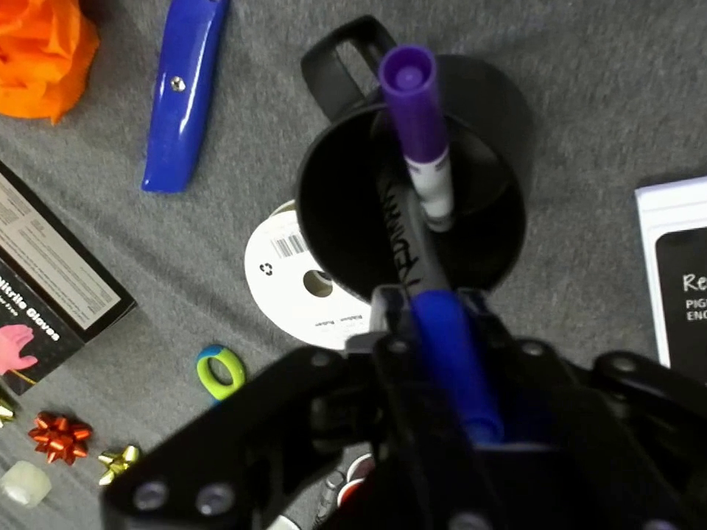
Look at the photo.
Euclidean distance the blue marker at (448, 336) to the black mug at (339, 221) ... 9 cm
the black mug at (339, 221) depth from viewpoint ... 22 cm
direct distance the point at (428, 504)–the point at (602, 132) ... 22 cm
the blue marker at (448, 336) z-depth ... 14 cm
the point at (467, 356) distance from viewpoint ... 14 cm
